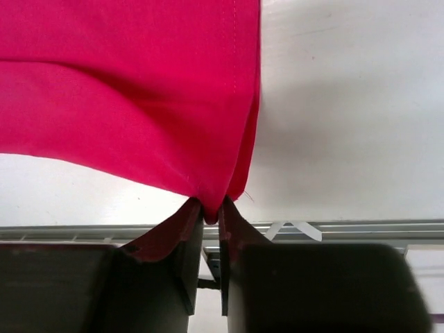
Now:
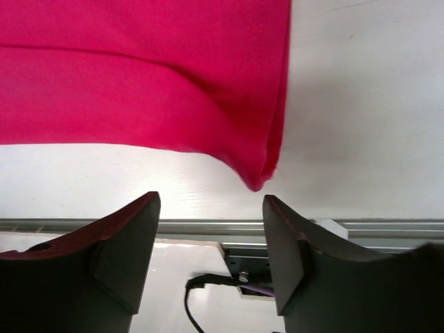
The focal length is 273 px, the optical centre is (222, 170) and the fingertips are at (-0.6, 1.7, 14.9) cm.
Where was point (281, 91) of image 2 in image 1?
[253, 107]
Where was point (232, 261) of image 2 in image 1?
[215, 265]
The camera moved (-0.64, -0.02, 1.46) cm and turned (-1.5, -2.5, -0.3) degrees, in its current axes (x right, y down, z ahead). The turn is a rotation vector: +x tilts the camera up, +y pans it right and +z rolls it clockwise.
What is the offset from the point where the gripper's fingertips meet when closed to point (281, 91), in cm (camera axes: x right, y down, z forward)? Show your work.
Match in image 1: (253, 107)
Lens distortion: small
With the camera's turn undone = (253, 107) rotated by (1.5, 2.5, 0.3) degrees = (266, 99)
Disparity in x = 266 − 281 = -15 px
Pixels from centre = 266 − 222 = 44 px
Depth = (focal length × move right − pixels from centre × move ahead) ÷ disparity = (273 × (-0.64) − 44 × 1.46) ÷ (-15) = (-174.72 − 64.24) ÷ (-15) = -238.96 ÷ (-15) = 15.9 cm
Right of the camera = (x − centre x) × depth ÷ focal length = (281 − 222) × 15.9 ÷ 273 = 3.4 cm
Down from the camera = (y − centre y) × depth ÷ focal length = (91 − 170) × 15.9 ÷ 273 = -4.6 cm
From the fingertips = (right, down, depth) − fingertips = (3.4, -4.6, 15.9) − (-0.6, 1.7, 14.9) = (4.0, -6.3, 1.0) cm
Would the fingertips close on that exact spot? no
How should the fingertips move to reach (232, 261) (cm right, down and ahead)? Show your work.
Match in image 1: (215, 265)
Lens distortion: small
With the camera's turn undone = (215, 265) rotated by (1.5, 2.5, 0.3) degrees = (226, 257)
Disparity in x = 226 − 232 = -6 px, too small to triangulate
Depth by eye ≈ 30.9 cm
Right of the camera = (x − centre x) × depth ÷ focal length = (232 − 222) × 30.9 ÷ 273 = 1.1 cm
Down from the camera = (y − centre y) × depth ÷ focal length = (261 − 170) × 30.9 ÷ 273 = 10.3 cm
From the fingertips = (right, down, depth) − fingertips = (1.1, 10.3, 30.9) − (-0.6, 1.7, 14.9) = (1.7, 8.6, 16.0) cm
Would the fingertips close on that exact spot? no
